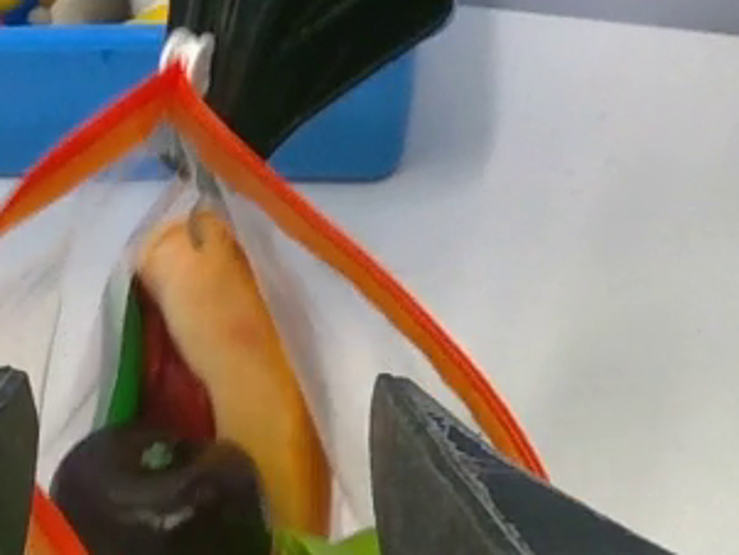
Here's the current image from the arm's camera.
how far between the surface at (693, 389) and the surface at (656, 413)
[centimeters] Just the number.
2.6
Tell me the depth offset from the surface at (693, 389) to the surface at (494, 146). [centimeters] Just the number.
15.0
How much further from the camera does the surface at (425, 168) appear to be than the surface at (128, 367)? [centimeters] Just the number.
44.2
